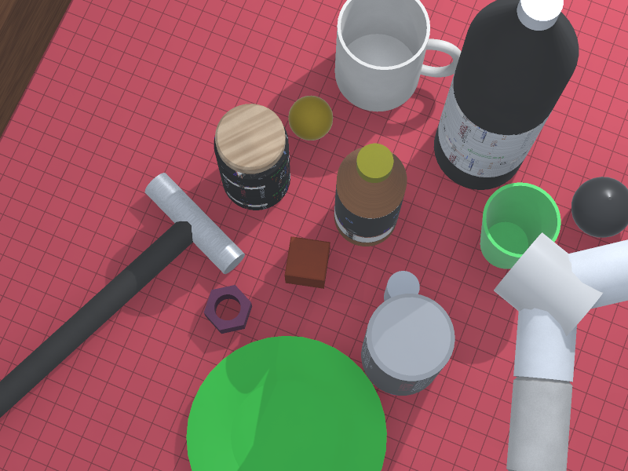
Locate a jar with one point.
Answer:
(253, 156)

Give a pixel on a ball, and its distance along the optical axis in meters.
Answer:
(600,207), 1.034 meters

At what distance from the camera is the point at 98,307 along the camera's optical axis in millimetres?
1039

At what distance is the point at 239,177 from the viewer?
989 millimetres

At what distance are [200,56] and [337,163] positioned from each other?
6.88 inches

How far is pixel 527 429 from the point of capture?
847 mm

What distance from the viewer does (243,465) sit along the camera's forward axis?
3.360 feet

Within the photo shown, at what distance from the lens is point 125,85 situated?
1121mm

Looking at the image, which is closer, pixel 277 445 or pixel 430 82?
pixel 277 445

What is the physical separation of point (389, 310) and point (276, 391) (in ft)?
0.505

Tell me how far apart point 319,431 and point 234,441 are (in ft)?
0.253

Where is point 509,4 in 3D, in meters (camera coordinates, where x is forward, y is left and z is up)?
(0.849, -0.145, 0.172)

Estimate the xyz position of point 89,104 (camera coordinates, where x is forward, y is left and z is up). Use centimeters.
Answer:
(111.6, 22.0, 12.9)

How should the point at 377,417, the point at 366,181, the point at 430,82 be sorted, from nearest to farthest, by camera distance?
the point at 366,181, the point at 377,417, the point at 430,82

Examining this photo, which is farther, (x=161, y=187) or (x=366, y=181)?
(x=161, y=187)

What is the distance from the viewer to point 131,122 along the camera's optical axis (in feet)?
3.647

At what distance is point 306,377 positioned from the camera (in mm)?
1042

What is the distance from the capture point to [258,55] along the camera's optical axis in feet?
3.708

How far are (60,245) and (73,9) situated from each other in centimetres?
24.5
